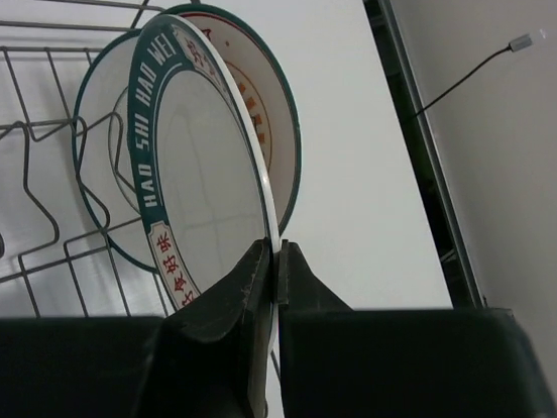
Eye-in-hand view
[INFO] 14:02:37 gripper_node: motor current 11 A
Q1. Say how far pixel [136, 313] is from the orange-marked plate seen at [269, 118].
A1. Roughly 21.6 centimetres.

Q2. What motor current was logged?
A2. The logged motor current was 11 A.

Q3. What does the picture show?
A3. Dark gripper fingers are at the edge of a green-rimmed plate that stands with other plates in a wire rack on a white surface.

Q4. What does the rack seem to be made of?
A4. Metal wire

